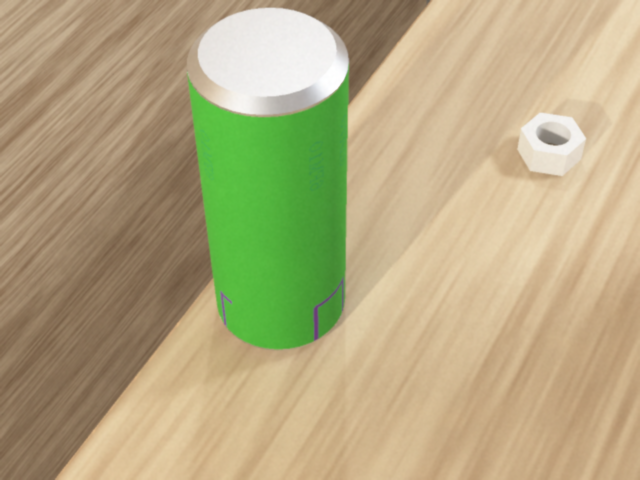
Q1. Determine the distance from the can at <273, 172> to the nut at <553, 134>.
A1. 200 millimeters

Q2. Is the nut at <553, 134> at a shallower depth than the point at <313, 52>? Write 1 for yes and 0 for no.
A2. 0

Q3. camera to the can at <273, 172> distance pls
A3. 362 millimeters

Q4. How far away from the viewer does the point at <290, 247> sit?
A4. 392 millimeters

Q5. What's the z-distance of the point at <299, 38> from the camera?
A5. 361 millimeters

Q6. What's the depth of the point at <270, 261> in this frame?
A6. 396 millimeters

